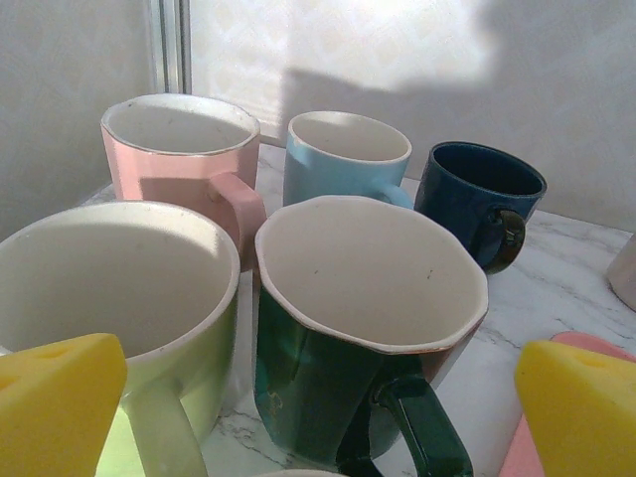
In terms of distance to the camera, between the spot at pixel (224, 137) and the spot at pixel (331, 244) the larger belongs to the spot at pixel (224, 137).
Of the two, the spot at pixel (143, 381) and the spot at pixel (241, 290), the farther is the spot at pixel (241, 290).
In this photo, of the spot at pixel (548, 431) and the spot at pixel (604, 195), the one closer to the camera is the spot at pixel (548, 431).
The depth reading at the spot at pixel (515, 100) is 41.7 centimetres.
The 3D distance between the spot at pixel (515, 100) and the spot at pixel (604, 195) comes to 16.2 centimetres.
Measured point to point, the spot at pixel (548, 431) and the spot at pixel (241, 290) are 21.4 centimetres apart.
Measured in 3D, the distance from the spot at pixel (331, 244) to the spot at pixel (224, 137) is 11.8 centimetres.
